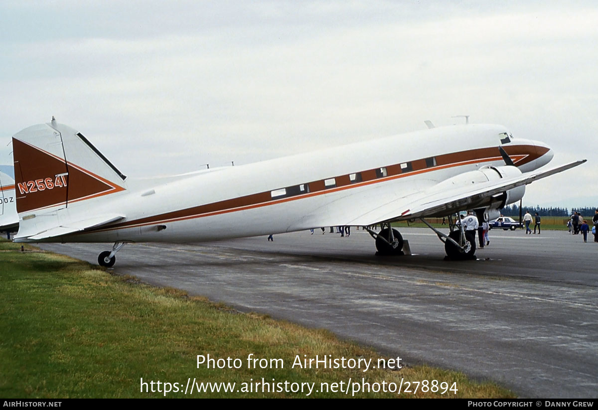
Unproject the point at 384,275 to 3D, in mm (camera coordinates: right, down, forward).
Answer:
(2490, 2061, 18438)

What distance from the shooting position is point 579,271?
760 inches

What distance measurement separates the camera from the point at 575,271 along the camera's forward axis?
63.9ft

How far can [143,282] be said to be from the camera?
17406mm

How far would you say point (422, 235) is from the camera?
4975 cm

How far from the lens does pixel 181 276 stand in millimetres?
19000

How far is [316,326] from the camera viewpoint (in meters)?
10.6

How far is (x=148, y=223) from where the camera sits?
20438 mm

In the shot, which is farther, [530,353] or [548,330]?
[548,330]

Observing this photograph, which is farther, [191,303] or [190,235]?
[190,235]

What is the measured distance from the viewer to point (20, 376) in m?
6.90

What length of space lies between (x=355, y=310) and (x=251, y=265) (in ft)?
35.5

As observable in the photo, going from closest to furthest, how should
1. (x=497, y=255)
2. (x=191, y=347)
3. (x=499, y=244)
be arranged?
1. (x=191, y=347)
2. (x=497, y=255)
3. (x=499, y=244)

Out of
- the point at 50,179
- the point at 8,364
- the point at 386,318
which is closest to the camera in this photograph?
the point at 8,364

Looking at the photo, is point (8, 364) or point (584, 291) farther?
point (584, 291)

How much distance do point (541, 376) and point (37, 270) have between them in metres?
16.9

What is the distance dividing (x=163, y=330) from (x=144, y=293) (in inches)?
181

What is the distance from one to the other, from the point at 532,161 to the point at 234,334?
810 inches

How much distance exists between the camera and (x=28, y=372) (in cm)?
711

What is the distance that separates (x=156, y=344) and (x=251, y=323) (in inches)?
82.8

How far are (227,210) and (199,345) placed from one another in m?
12.7

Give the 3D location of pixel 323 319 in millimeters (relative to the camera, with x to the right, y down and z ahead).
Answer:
(430, 2039, 11258)

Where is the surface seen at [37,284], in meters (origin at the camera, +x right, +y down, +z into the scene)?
(-6.58, 2.01, 15.92)
